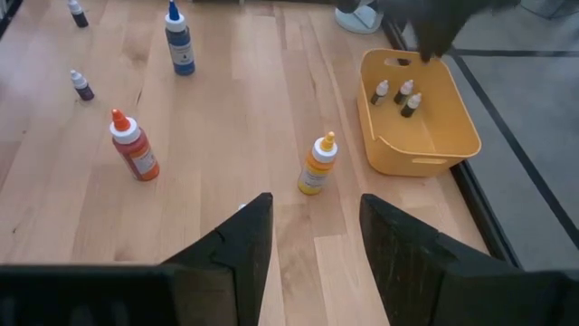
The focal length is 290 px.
[request] Name the horizontal direction in the image that the yellow bottle at column 318, row 166 should be moved to align with the gripper.
A: left B: right
[reply] A
[request] Does moving the orange-capped bottle at column 129, row 137 to where the yellow-orange bin at column 419, row 144 is mean moving it farther from the camera or closer to the camera?
A: closer B: farther
[reply] B
[request] To get to the orange-capped bottle at column 129, row 137, must the yellow-orange bin at column 419, row 144 move right or left in the picture?
A: left B: right
[reply] A
[request] Would a 5.5 inches advance of the gripper push its fingertips past the spot where they're even with the yellow bottle at column 318, row 166?
A: No B: Yes
[reply] A
